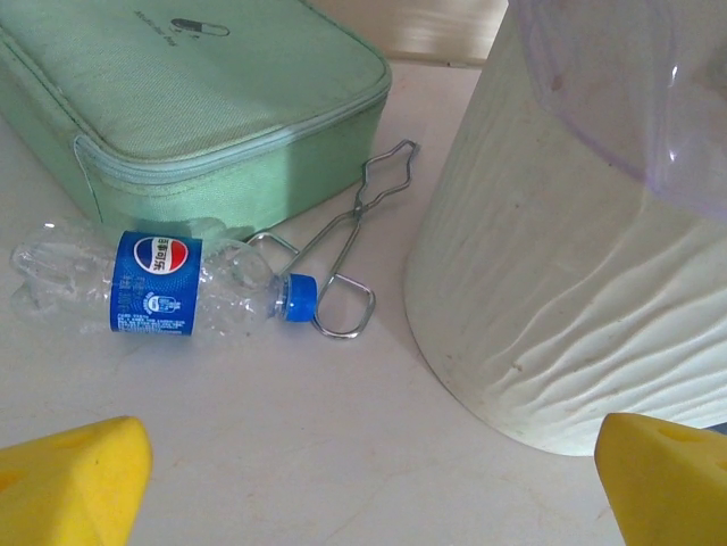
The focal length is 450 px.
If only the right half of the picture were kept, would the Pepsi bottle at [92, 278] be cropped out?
yes

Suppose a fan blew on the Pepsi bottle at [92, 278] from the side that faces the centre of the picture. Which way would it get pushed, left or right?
left

